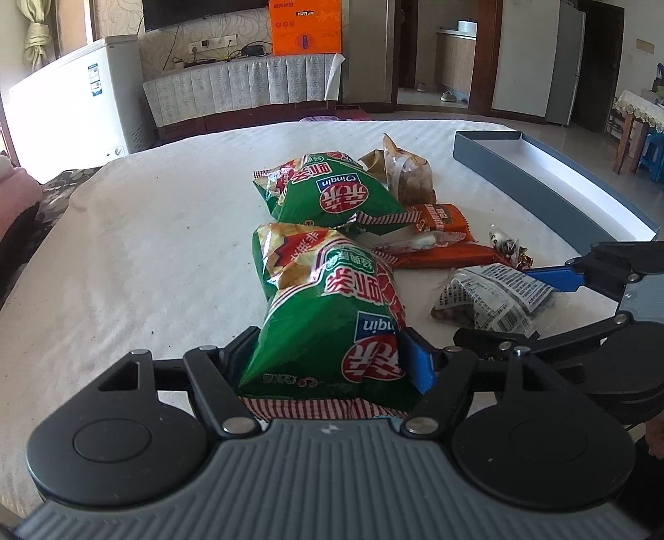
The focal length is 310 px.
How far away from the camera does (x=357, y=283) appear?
5.09 inches

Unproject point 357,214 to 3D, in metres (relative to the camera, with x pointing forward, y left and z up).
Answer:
(0.225, -0.019, 0.034)

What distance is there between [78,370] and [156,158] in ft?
1.367

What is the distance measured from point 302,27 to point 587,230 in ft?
5.960

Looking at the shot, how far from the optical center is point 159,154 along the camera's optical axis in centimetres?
48.0

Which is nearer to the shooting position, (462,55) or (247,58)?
(247,58)

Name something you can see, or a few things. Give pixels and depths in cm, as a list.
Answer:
- green shrimp-chip bag (328, 316): 11.6 cm
- white tablecloth (145, 249): 27.9 cm

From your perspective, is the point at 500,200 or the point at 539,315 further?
the point at 500,200

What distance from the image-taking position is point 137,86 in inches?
58.73

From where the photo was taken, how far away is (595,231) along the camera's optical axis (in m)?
0.231

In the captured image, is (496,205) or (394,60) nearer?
(496,205)

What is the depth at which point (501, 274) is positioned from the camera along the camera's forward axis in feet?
0.650

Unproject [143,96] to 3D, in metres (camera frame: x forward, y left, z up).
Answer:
(1.610, 1.288, 1.129)

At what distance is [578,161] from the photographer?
5.871 feet

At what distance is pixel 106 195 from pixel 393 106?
231.6cm

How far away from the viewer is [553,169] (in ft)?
1.317

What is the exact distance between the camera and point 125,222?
12.56 inches

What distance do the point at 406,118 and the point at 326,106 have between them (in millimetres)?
703
